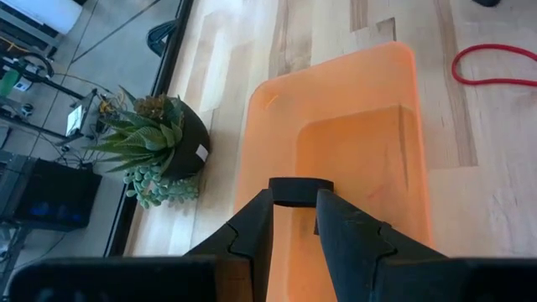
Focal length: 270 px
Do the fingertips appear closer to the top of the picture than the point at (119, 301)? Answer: Yes.
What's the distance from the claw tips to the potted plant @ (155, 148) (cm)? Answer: I'd put it at 19.7 centimeters.
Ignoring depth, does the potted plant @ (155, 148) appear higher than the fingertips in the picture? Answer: Yes.
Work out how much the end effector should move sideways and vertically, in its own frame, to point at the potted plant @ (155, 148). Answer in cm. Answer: The gripper should go 12.2 centimeters left and 2.9 centimeters down.
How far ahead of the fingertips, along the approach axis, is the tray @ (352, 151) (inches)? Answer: That'd be 4.8 inches.
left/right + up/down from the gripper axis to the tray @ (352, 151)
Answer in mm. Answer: The in-plane displacement from the gripper axis to the tray @ (352, 151) amounts to 60 millimeters right and 22 millimeters down.
